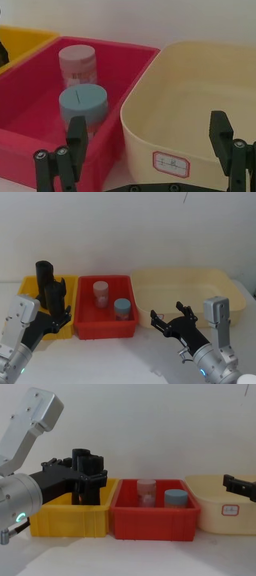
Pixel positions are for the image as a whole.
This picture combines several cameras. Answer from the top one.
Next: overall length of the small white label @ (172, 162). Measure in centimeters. approx. 3.2 cm
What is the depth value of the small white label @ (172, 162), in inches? approx. 9.5 in
